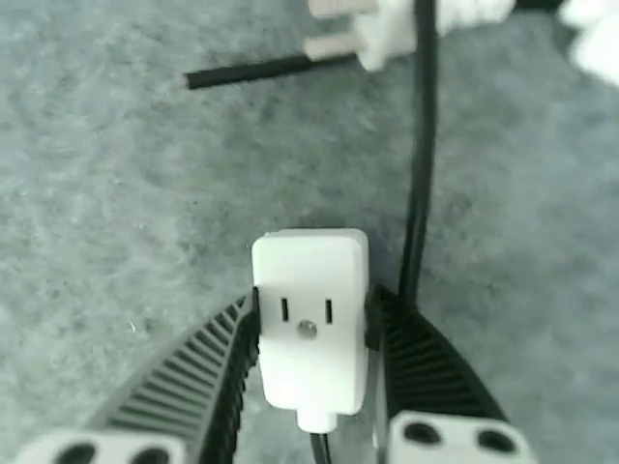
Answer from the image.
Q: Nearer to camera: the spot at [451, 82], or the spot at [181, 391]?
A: The spot at [181, 391]
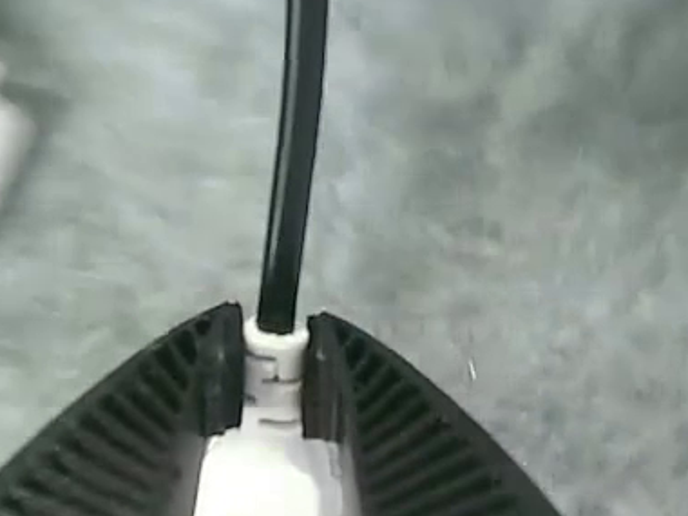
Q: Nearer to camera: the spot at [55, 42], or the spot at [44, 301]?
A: The spot at [55, 42]
